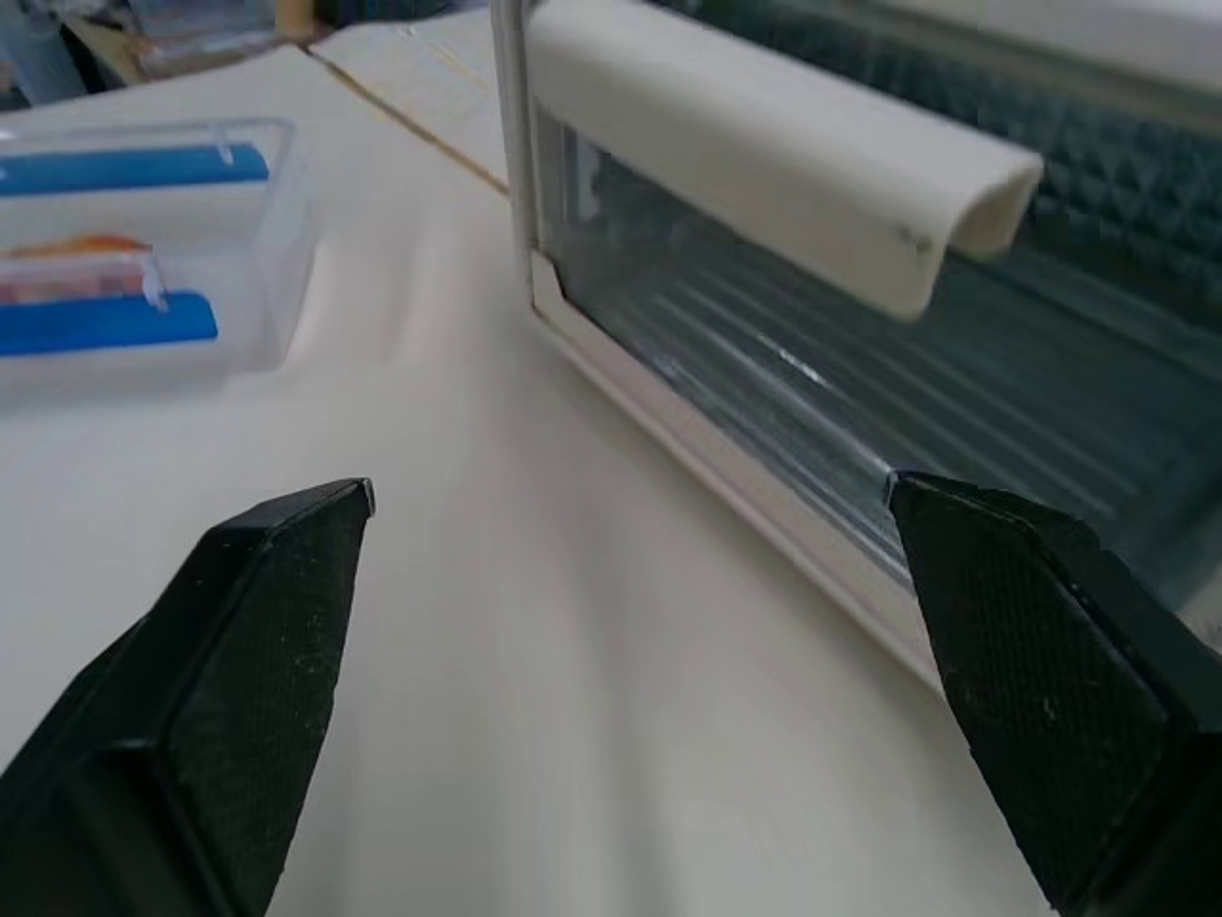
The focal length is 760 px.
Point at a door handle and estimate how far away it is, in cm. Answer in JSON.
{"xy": [781, 153], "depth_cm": 15.4}
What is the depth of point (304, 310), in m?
0.375
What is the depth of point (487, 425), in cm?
31.7
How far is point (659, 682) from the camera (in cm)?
23.8
